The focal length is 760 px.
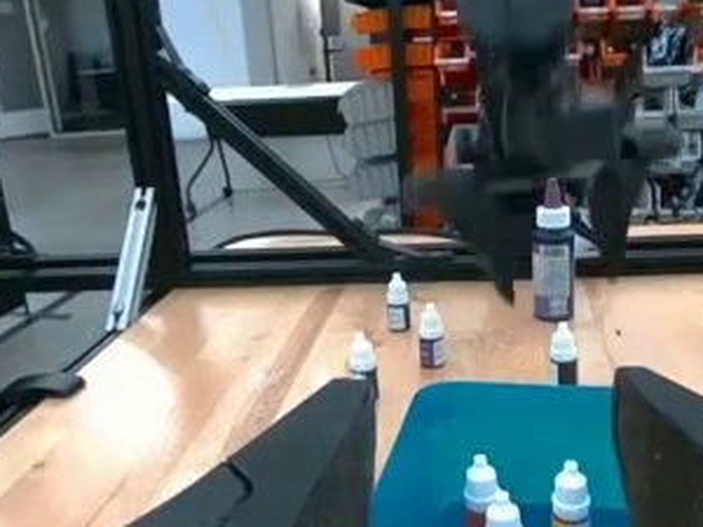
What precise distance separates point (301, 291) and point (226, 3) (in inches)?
170.23

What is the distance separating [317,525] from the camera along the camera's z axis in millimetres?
69

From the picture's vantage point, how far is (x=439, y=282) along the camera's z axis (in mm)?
796

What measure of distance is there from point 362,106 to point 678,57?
1264mm

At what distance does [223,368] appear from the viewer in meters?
0.64

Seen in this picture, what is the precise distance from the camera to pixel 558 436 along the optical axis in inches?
15.62

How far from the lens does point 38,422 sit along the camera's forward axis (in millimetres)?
576

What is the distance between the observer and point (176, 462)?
49.9 cm

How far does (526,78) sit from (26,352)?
11.786 ft

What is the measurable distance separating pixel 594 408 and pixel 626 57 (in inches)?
90.35

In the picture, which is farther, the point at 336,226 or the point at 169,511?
the point at 336,226

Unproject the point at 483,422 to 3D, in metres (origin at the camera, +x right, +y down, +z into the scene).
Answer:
(0.073, 0.087, 0.412)

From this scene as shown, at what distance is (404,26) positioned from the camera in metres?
2.69

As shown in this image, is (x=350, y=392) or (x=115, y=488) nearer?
(x=350, y=392)

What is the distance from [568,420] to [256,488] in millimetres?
355

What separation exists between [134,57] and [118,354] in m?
0.30

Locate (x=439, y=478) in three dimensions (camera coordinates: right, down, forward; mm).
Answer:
(48, 117, 409)

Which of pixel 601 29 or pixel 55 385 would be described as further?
pixel 601 29

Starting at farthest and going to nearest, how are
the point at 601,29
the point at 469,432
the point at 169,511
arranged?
the point at 601,29, the point at 469,432, the point at 169,511

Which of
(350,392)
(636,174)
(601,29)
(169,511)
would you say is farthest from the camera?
(601,29)

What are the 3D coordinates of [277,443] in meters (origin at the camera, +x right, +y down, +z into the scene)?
(-0.007, 0.019, 0.079)

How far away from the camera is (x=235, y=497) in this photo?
0.220 ft

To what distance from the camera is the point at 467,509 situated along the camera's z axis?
374mm
